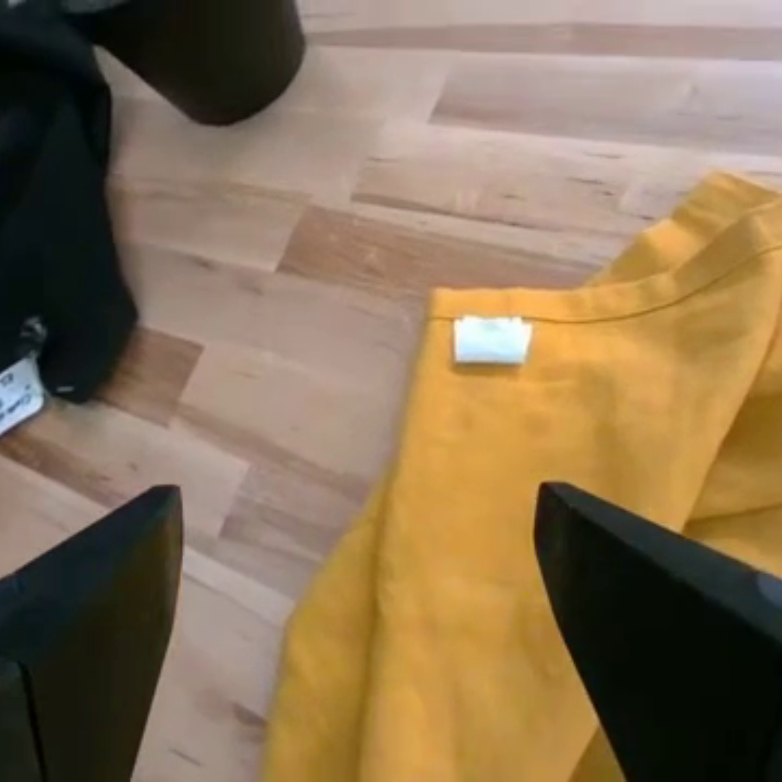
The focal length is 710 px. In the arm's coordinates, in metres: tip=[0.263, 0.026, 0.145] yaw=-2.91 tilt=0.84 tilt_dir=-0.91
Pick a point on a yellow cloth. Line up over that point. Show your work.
Yellow cloth: pixel (678, 435)
Going straight down, the gripper lands at: (519, 598)
Offset right in the image ≈ 0.054 m
Offset up in the image ≈ 0.047 m
Image right, in the arm's axes = (cos(yaw), sin(yaw)) = (cos(-2.91), sin(-2.91)) = (-0.973, -0.230)
Image up, in the arm's axes = (-sin(yaw), cos(yaw)) = (0.230, -0.973)
Move = offset right × image right + offset up × image up = 0.054 × (-0.973, -0.230) + 0.047 × (0.230, -0.973) = (-0.042, -0.058) m
Target = tip + move = (0.263, 0.026) + (-0.042, -0.058) = (0.221, -0.032) m
Length of the move = √((-0.042)² + (-0.058)²) = 0.072 m
Lined up to begin with (within 0.02 m)? 0.072 ≥ 0.02, so no
